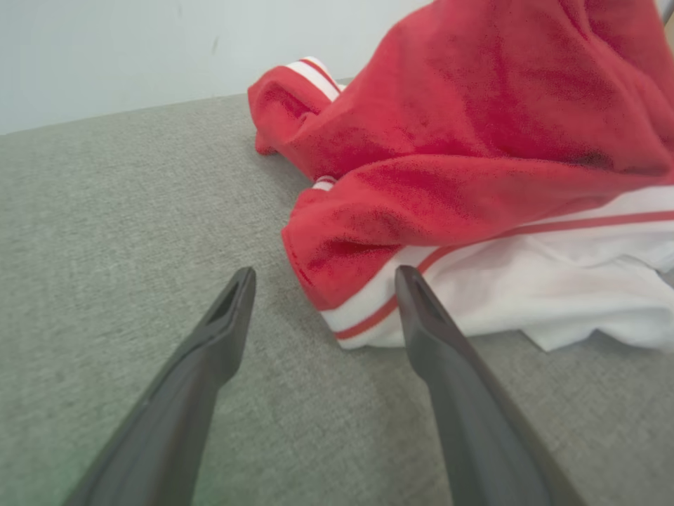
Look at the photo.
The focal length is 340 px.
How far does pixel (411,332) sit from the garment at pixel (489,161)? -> I get 6.2 centimeters.
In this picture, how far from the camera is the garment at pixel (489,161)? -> 11.0 centimeters, roughly.
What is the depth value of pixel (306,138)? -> The camera is 13.4 centimeters from pixel (306,138).
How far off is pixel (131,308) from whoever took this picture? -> Looks like 10.3 centimeters.
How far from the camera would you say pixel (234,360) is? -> 8.6 centimeters.
